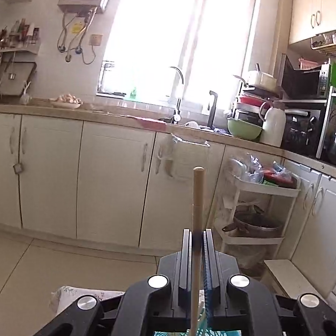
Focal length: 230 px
(1) which is deeper the surface at [206, 119] or the surface at [74, 236]
Solution: the surface at [206, 119]
(2) Can you see whether the surface at [166, 239] or the surface at [200, 103] is farther from the camera?
Solution: the surface at [200, 103]
(3) Compute the depth difference, the surface at [103, 50] minus the surface at [267, 117]. Measure in metres. Round it.
Solution: 0.2 m
(4) depth of the surface at [239, 57]
Measure in metres. Round it.
Solution: 1.7 m
(5) The surface at [166, 239] and the surface at [239, 57]: distance, in metres? Round it.
Solution: 1.5 m
(6) Distance of the surface at [103, 50] relative to the surface at [74, 236], in metres? Round it.
Solution: 1.3 m
